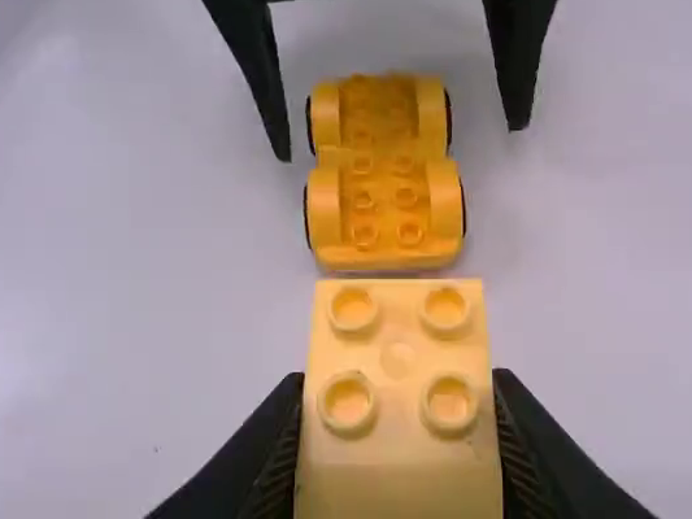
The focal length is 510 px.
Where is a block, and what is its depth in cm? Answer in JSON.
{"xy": [400, 422], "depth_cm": 8.1}
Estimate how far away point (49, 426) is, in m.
0.17
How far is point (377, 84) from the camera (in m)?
0.22
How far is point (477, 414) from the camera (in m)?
0.08
